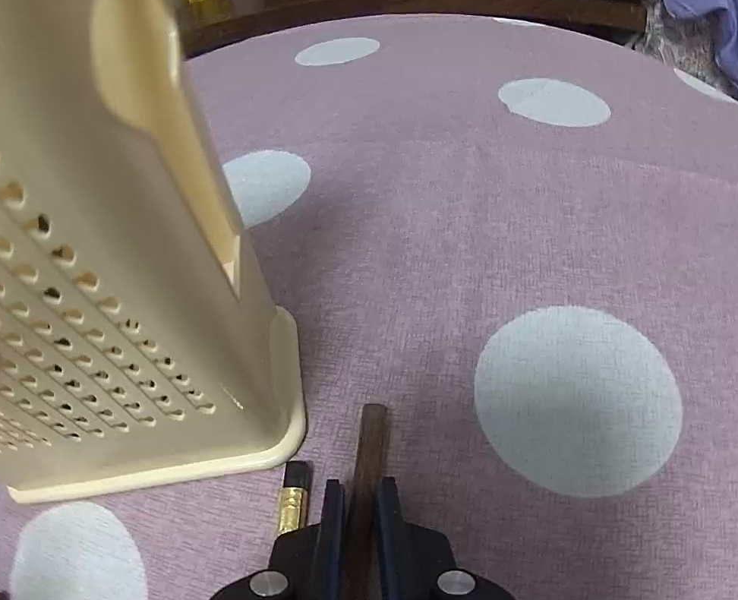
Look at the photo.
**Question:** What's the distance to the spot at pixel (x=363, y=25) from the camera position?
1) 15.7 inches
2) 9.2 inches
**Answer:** 1) 15.7 inches

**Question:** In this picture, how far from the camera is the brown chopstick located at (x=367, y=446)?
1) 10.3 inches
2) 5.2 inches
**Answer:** 2) 5.2 inches

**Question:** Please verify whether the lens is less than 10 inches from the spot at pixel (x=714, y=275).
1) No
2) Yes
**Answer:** 2) Yes

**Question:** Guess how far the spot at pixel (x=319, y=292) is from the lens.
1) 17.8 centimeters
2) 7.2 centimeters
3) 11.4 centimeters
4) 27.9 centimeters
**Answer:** 1) 17.8 centimeters

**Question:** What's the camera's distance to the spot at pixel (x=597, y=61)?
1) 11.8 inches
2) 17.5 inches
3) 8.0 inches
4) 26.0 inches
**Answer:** 1) 11.8 inches

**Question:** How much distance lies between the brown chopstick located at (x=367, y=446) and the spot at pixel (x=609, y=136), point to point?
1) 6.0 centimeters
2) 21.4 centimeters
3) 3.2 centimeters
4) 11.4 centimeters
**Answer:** 2) 21.4 centimeters

